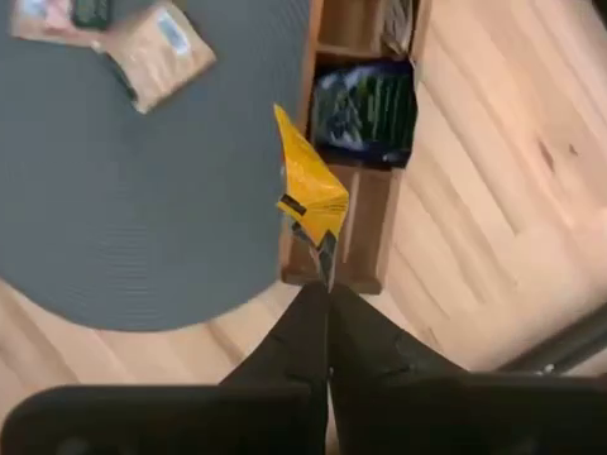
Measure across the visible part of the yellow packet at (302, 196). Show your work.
True size ≈ 1.7 cm
Edges: (282, 209), (335, 177)
Size in the image = √((335 − 282)² + (209 − 177)²) = 62 px
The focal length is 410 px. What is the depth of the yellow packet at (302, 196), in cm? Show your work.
Depth = focal length × true size / size in the image = 410 × 1.7 / 62 = 11.2 cm
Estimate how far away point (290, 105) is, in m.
0.324
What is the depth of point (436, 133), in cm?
32.3
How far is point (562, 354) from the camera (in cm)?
33.4
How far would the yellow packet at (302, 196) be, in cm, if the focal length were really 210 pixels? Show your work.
Depth = focal length × true size / size in the image = 210 × 1.7 / 62 = 5.8 cm
